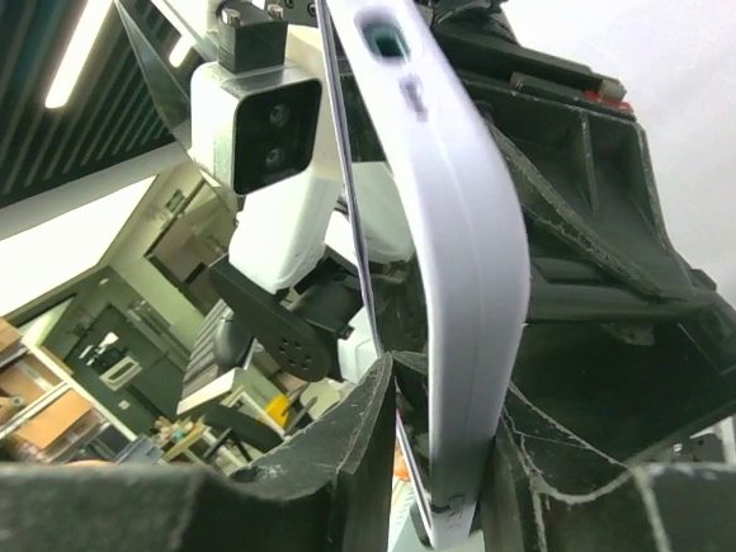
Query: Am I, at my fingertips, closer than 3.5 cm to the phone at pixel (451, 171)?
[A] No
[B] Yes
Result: A
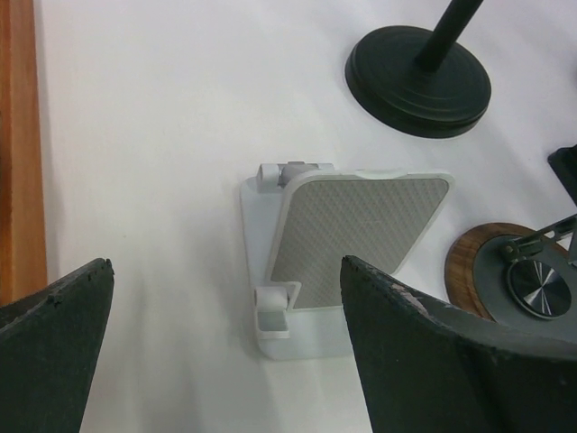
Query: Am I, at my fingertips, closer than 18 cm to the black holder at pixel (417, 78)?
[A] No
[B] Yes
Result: A
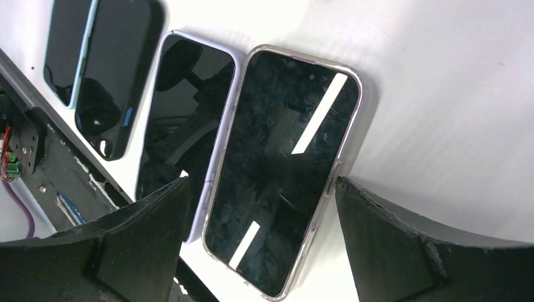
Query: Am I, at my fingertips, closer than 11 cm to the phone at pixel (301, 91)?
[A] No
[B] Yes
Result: B
